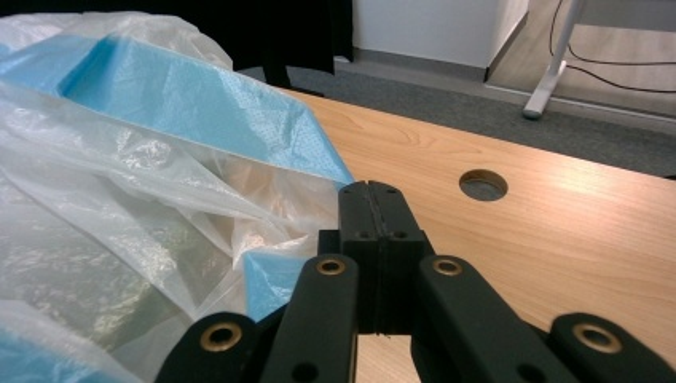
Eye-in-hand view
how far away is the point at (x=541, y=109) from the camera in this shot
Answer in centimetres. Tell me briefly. Maybe 141.5 centimetres.
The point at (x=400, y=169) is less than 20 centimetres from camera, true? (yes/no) no
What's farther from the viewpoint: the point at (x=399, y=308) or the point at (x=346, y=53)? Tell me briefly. Farther: the point at (x=346, y=53)
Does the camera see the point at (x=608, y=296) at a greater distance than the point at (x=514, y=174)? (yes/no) no
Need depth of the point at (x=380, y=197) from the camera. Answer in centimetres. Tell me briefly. Estimated at 11.1 centimetres.
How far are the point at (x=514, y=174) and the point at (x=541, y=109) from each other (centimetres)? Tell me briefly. Around 126.5 centimetres.
